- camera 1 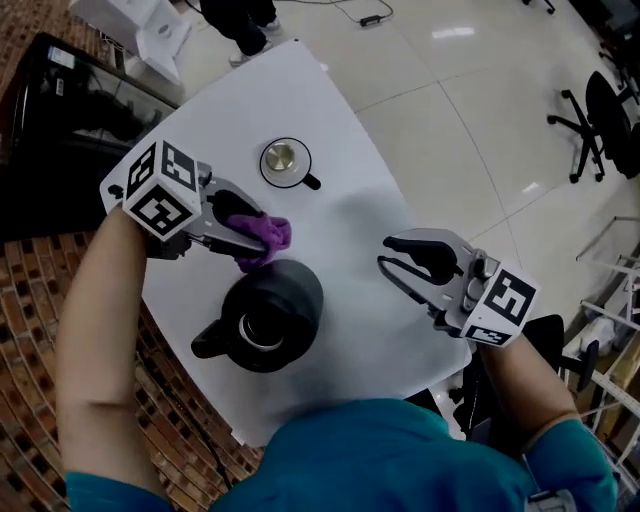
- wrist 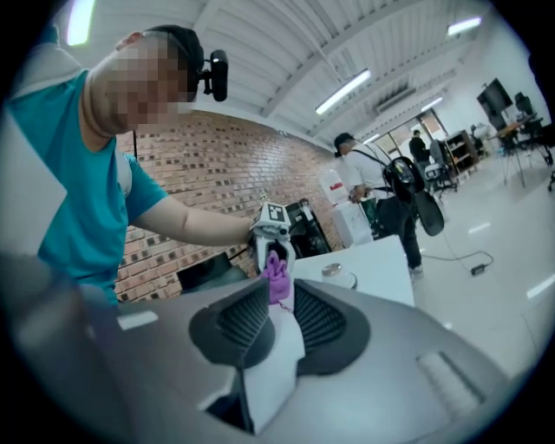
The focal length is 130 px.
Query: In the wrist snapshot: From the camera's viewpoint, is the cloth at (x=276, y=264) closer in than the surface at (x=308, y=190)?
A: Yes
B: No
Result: A
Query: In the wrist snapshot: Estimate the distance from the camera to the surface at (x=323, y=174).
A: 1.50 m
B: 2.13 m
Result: A
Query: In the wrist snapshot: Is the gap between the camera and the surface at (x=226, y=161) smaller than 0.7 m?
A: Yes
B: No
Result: B
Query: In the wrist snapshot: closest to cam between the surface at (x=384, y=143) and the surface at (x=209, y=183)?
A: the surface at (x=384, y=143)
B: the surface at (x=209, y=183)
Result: B
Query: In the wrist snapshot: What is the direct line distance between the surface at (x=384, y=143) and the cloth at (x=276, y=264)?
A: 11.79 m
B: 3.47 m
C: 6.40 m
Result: C
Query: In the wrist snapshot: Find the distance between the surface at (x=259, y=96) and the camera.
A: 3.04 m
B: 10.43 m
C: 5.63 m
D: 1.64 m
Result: D
